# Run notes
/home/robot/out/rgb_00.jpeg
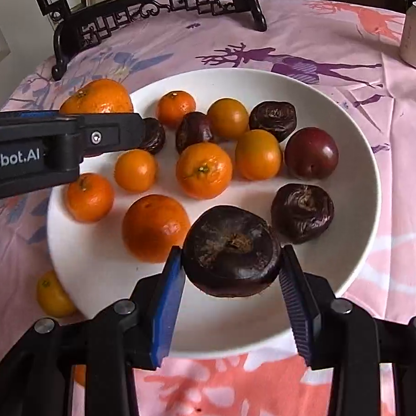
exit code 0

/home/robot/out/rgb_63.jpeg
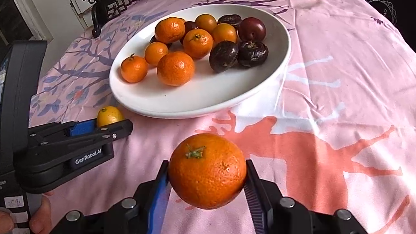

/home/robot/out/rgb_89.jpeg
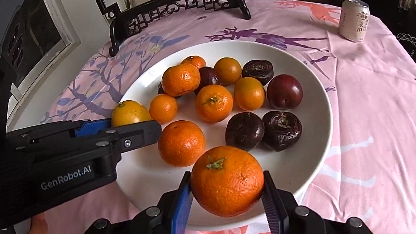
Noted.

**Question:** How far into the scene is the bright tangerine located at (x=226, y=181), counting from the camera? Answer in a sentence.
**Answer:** That's 9.4 cm.

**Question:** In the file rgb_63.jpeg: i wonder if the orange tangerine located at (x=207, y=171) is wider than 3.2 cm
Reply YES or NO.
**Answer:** YES

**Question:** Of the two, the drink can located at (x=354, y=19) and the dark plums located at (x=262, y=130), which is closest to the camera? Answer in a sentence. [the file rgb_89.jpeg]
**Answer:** It looks like the dark plums is nearer.

